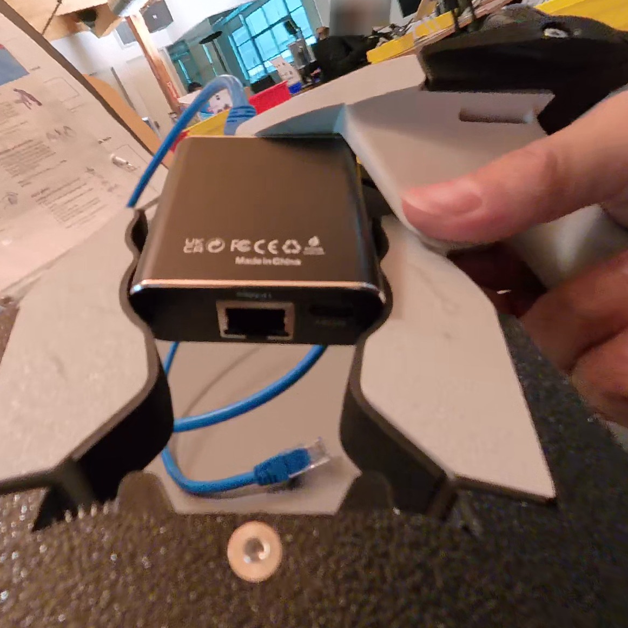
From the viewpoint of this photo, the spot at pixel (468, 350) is eighty-six millimetres away.
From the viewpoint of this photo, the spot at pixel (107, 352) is seventy-six millimetres away.
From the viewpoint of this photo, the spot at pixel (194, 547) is fifty-two millimetres away.
